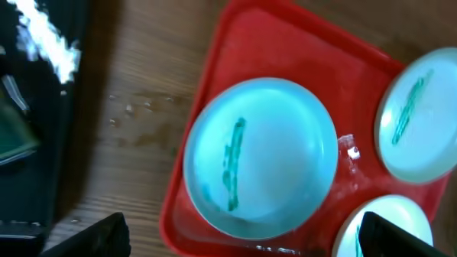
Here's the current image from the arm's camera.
how much further does the gripper need to advance to be level with the tray @ <359, 176>
Measure in inches. No need to be exact. 9
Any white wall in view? No
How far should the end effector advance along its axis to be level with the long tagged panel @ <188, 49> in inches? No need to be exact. Not found
